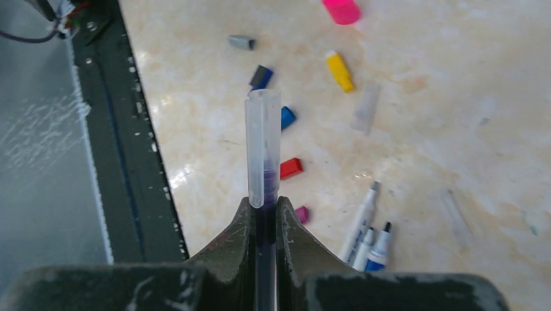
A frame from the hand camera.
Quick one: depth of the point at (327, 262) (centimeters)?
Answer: Roughly 7.7 cm.
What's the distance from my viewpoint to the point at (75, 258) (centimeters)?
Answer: About 43.8 cm.
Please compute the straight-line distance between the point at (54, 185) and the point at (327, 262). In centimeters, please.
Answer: I'd say 54.8 cm.
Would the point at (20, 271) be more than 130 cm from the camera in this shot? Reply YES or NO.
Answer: NO
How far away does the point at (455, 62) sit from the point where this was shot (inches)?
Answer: I'd estimate 9.4 in.
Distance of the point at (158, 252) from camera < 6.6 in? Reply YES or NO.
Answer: NO
